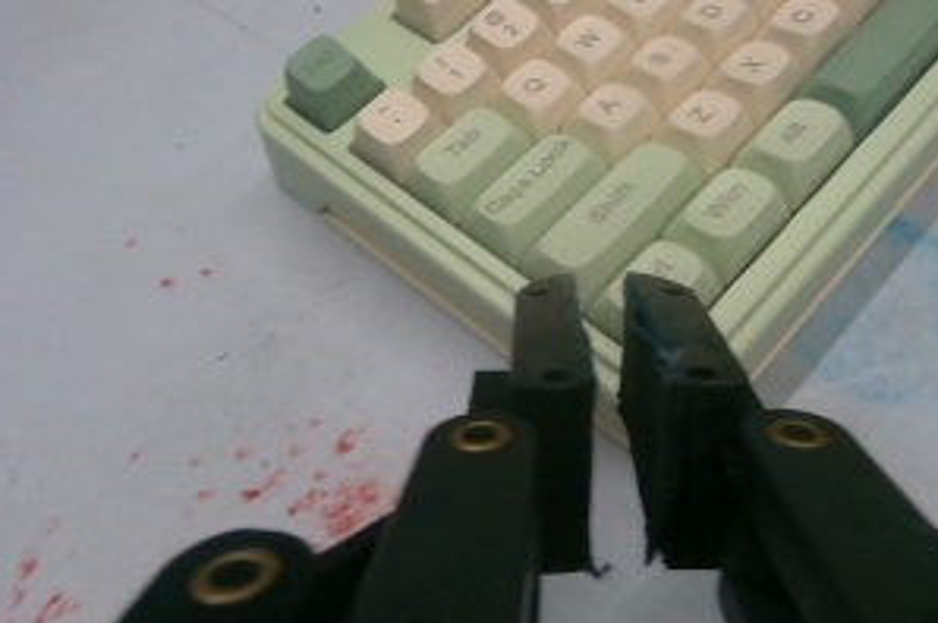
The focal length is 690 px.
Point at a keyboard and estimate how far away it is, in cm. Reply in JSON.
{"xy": [694, 143], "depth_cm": 14.6}
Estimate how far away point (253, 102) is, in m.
0.226
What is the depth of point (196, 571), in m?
0.062
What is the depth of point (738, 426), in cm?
8.3
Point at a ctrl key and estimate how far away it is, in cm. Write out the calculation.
Pixel: (335, 86)
Endpoints: (298, 111), (352, 58)
Size in the image = √((352 - 298)² + (111 - 58)²) = 76 px
Physical size ≈ 1.9 cm
Depth = focal length · physical size / size in the image = 690 · 1.9 / 76 = 17.2 cm
